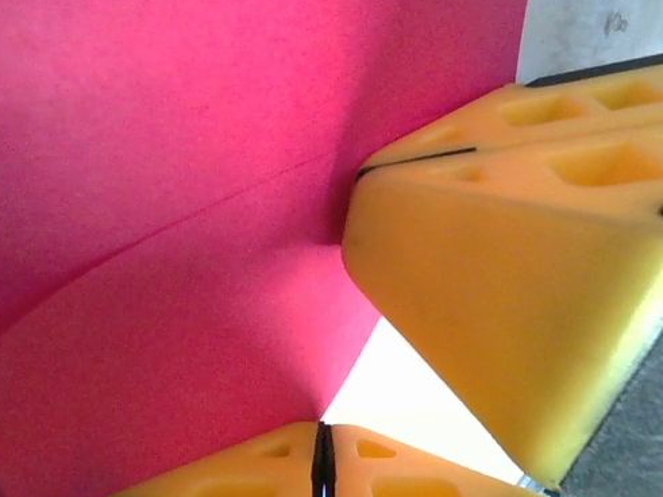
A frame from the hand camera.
distance from the spot at pixel [458, 282] to the spot at pixel [232, 389] in inches?

1.4

What distance separates the spot at pixel [504, 227] from the camera in inches?

2.2

Give me the range from the camera to the spot at pixel [588, 382]. (Unit: inches)

2.1

